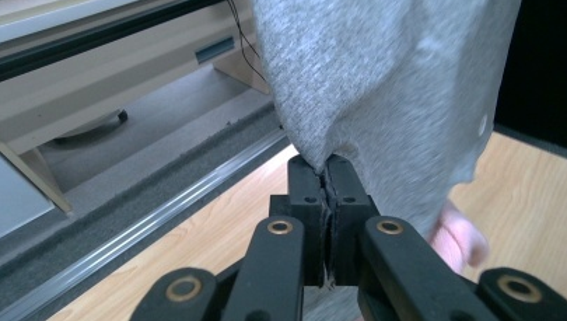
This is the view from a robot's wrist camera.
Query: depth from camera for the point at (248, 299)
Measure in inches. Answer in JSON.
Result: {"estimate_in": 2.0}
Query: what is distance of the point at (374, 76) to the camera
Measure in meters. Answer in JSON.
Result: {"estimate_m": 0.097}
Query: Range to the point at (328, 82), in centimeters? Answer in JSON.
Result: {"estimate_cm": 9.4}
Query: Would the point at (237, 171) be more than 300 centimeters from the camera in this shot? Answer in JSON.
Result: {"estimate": false}
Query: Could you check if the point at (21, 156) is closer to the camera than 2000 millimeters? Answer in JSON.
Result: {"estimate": true}
